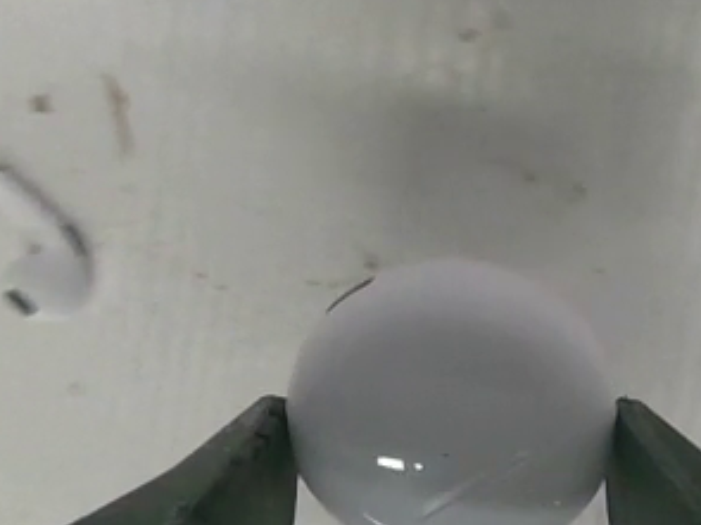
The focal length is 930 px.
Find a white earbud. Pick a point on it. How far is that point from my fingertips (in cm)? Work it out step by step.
Where the fingertips would meet: at (453, 418), depth: about 14.9 cm
White earbud: at (48, 283), depth: about 19.4 cm
Forward = object depth - fingertip depth = 19.4 - 14.9 = 4.5 cm
Right of the fingertips: about -8.6 cm
Down from the fingertips: about -2.3 cm
Straight-line distance = sqrt(forward^2 + right^2 + down^2) = sqrt(4.5^2 + (-8.6)^2 + (-2.3)^2) = 10.0 cm
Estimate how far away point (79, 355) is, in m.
0.20
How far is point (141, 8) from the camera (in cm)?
17.6
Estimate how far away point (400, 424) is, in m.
0.13
